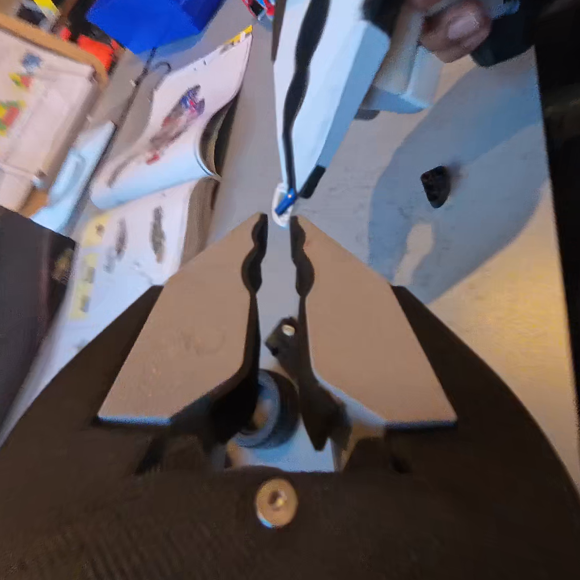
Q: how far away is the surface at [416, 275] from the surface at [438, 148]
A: 3.5 in
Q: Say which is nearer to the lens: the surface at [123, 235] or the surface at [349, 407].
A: the surface at [349, 407]
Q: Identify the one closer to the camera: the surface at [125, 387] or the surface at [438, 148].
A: the surface at [125, 387]
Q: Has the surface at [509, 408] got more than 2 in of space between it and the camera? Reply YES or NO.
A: YES
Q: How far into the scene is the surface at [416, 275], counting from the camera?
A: 8.3 in
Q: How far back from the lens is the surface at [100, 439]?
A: 2.5 in
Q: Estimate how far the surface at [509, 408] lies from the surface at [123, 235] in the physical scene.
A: 14.8 in
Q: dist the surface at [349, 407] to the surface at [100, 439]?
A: 1.7 in
